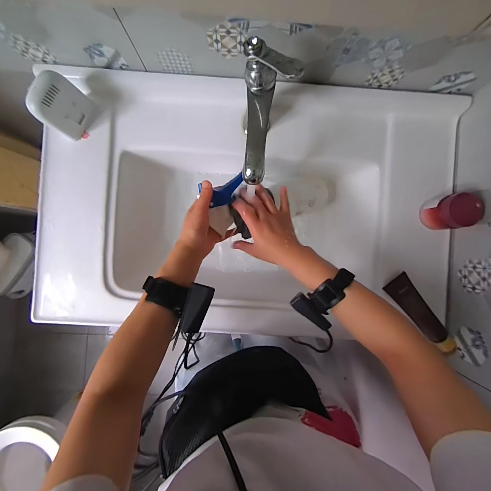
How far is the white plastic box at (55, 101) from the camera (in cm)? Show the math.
Opposite edges: (30, 85), (91, 124)
Physical span ≈ 12.6 cm
Apparent span = √((91 - 30)² + (124 - 85)²) = 72 px
Focal length ≈ 240 px
Depth = focal length × physical span / apparent span = 240 × 12.6 / 72 = 42.0 cm
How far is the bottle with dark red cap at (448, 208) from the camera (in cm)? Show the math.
Opposite edges: (419, 217), (484, 206)
Physical span ≈ 11.8 cm
Apparent span = √((484 - 419)² + (217 - 206)²) = 66 px
Depth = focal length × physical span / apparent span = 240 × 11.8 / 66 = 42.9 cm
